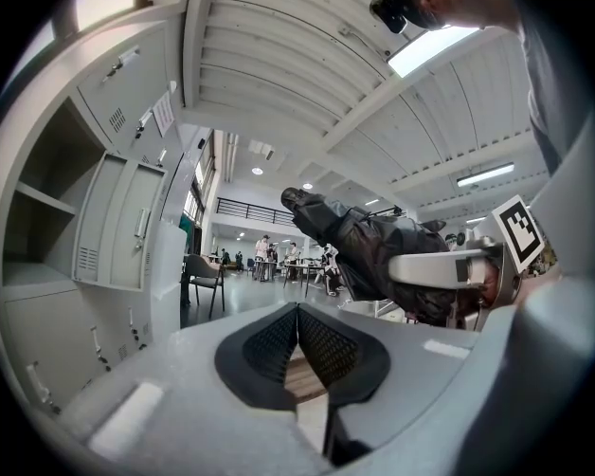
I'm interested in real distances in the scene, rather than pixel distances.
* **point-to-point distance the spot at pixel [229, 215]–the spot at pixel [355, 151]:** 14.5 feet
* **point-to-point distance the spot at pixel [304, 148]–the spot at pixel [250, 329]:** 7.2 feet
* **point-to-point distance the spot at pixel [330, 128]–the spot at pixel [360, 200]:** 14.2 feet
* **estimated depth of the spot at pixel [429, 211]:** 11.0 feet
